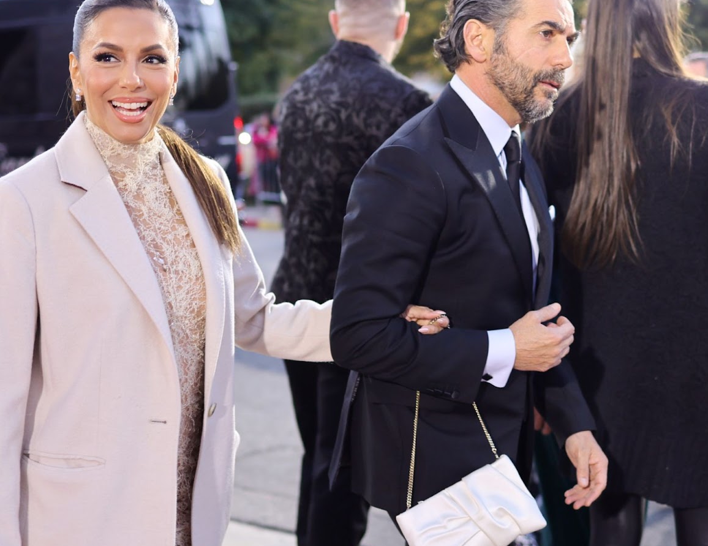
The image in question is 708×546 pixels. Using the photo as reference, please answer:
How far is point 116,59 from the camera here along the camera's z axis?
2211 millimetres

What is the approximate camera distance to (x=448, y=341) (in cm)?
223

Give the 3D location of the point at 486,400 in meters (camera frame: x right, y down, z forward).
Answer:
(0.28, 0.27, 2.37)

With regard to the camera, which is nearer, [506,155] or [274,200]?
[506,155]

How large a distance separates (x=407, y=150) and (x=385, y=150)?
0.05m

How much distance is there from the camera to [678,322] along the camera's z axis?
288 centimetres

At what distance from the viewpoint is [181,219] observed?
7.71 ft

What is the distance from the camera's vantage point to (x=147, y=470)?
2.16m

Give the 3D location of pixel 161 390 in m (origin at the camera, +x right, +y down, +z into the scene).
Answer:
(-0.37, 0.23, 2.16)

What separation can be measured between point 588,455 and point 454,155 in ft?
2.49

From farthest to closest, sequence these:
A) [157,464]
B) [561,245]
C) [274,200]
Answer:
[274,200], [561,245], [157,464]

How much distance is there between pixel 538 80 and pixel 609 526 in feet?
4.20

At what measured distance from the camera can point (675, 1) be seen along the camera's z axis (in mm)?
2946

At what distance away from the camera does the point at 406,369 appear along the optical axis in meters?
2.24

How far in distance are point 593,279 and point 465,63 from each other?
807mm

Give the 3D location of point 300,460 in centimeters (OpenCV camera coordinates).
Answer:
(-28, 98, 580)

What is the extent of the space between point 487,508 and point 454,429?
0.19 m

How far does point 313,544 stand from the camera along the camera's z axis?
3448 millimetres

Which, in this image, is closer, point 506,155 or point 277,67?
point 506,155

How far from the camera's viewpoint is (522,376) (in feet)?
8.00

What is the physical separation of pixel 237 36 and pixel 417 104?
97.7 feet

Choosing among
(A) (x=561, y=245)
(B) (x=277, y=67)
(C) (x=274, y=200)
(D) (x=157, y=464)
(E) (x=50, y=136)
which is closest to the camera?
(D) (x=157, y=464)

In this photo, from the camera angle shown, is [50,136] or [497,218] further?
[50,136]
